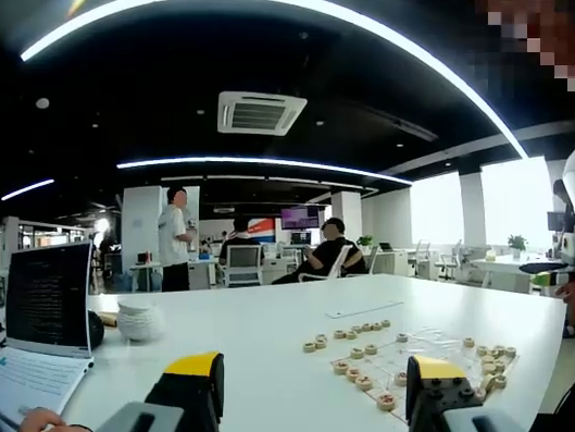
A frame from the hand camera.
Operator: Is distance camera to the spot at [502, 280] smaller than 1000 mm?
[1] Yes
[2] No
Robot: 2
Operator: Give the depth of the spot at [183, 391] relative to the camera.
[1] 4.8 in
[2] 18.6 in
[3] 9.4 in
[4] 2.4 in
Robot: 4
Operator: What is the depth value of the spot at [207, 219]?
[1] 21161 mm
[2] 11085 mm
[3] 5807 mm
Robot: 3
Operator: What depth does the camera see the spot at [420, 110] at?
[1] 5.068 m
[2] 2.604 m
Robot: 2
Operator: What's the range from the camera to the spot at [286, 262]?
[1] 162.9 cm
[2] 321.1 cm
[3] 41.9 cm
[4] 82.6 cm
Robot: 2
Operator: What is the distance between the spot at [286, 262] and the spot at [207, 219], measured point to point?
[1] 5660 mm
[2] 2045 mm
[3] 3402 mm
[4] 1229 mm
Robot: 3
